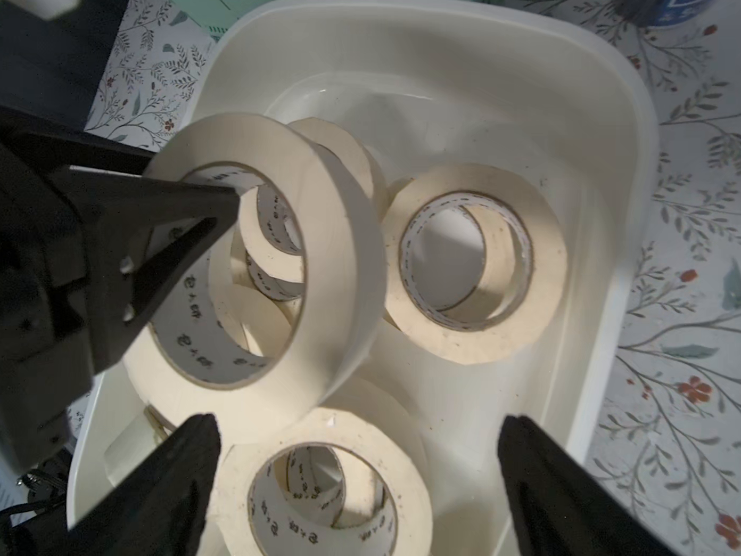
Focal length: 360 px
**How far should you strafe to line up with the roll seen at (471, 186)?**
For the roll seen at (471, 186): 68 mm to the right.

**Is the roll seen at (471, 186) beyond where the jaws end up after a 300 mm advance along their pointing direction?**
No.

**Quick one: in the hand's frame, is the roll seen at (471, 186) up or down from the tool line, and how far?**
It's 9 mm up.

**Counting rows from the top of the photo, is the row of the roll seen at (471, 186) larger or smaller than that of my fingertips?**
The row number is smaller for the roll seen at (471, 186).

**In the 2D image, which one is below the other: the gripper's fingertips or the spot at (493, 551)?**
In the 2D image, the spot at (493, 551) is below the gripper's fingertips.

